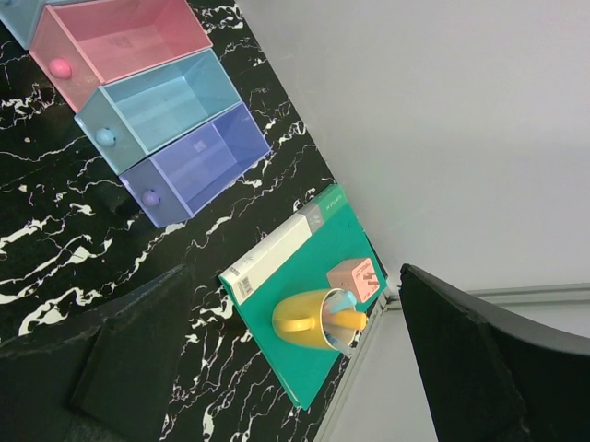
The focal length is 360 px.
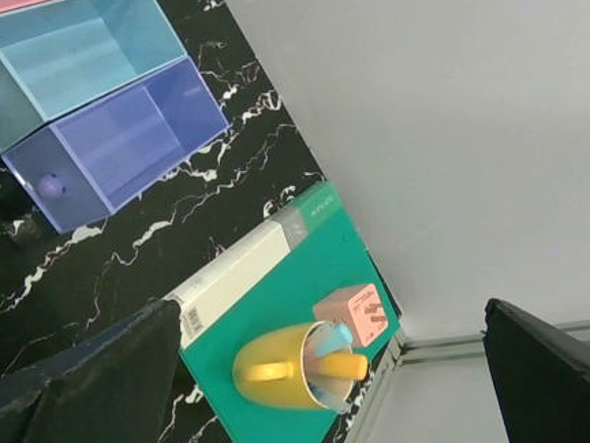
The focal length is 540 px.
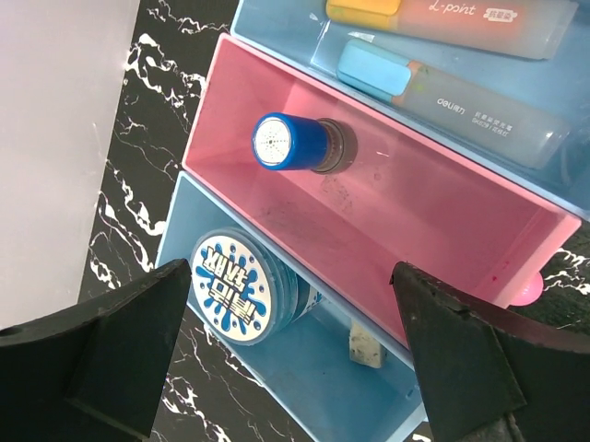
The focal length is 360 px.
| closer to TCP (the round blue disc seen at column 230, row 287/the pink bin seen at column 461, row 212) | the round blue disc |
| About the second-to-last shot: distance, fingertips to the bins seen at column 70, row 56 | 43 centimetres |
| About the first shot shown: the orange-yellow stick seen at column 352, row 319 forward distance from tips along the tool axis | 14 centimetres |
